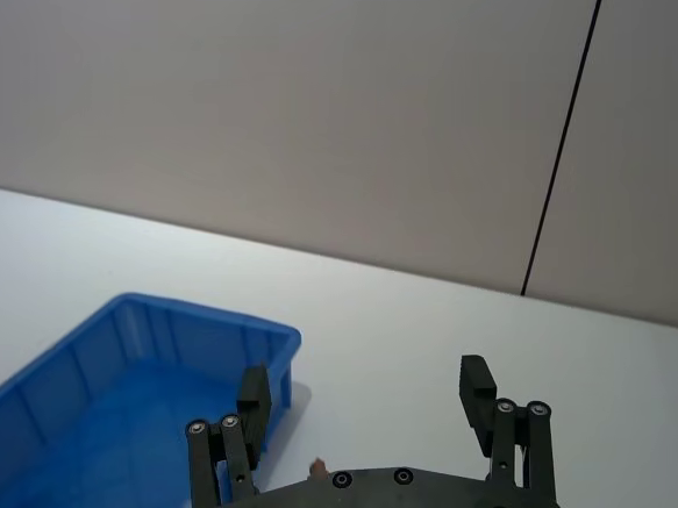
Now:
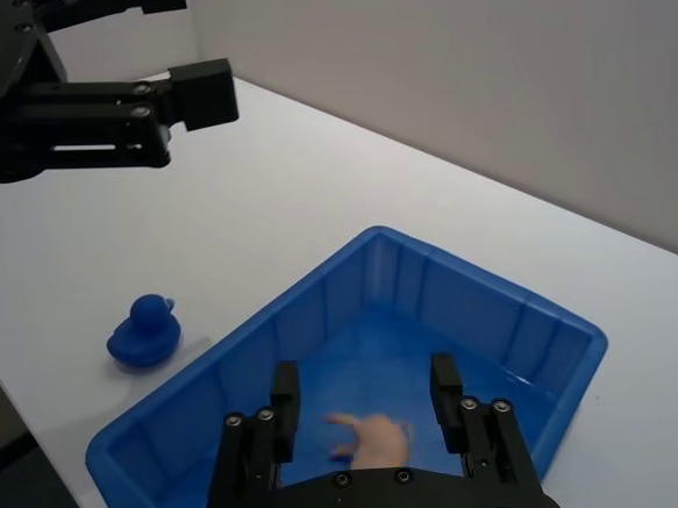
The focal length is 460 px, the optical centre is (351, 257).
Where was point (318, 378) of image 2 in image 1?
[84, 437]
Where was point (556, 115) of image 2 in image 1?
[281, 184]
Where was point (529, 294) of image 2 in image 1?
[246, 317]
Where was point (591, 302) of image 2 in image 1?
[325, 319]
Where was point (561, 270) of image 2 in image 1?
[303, 301]
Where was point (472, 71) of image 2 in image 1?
[212, 159]
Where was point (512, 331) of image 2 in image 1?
[244, 351]
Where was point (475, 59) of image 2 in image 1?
[211, 150]
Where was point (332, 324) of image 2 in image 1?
[95, 388]
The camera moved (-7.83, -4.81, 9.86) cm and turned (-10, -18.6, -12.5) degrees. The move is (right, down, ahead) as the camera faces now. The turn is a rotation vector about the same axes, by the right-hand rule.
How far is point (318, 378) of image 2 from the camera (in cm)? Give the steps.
Same point in image 1: (84, 437)
Lens distortion: small
Without the rotation = (84, 437) rotated by (10, 18.6, 12.5) degrees = (244, 297)
Shift in y = 297 - 378 = -81 px
Pixels from centre = 297 - 257 = 40 px
Depth = (focal length * move down - pixels from centre * move ahead) / shift = (460 * (-4.81) - 40 * 9.86) / (-81) = (-2212.6 - 394.4) / (-81) = -2607 / (-81) = 32.2 cm
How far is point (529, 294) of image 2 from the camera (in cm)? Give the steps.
Same point in image 1: (246, 317)
Lens distortion: small
Without the rotation = (246, 317) rotated by (10, 18.6, 12.5) degrees = (395, 229)
Shift in x = 395 - 529 = -134 px
Pixels from centre = 395 - 351 = 44 px
Depth = (focal length * move right - pixels from centre * move ahead) / shift = (460 * (-7.83) - 44 * 9.86) / (-134) = (-3601.8 - 433.84) / (-134) = -4035.64 / (-134) = 30.1 cm
